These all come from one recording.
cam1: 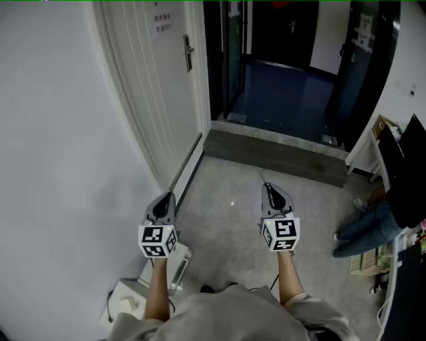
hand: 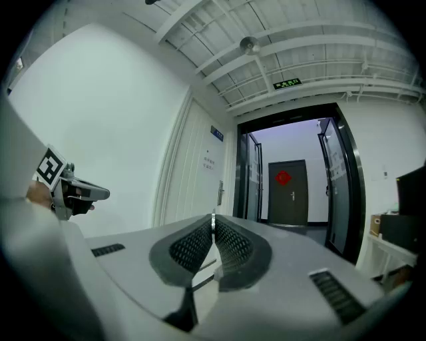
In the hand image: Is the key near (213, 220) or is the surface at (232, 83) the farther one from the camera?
The surface at (232, 83).

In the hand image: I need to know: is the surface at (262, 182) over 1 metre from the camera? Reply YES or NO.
YES

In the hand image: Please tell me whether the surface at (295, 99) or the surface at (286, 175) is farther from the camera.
My answer is the surface at (286, 175).

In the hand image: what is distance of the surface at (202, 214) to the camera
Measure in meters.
The camera is 1.09 metres from the surface at (202, 214).

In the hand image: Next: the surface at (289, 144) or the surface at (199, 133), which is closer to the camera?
Looks like the surface at (199, 133).

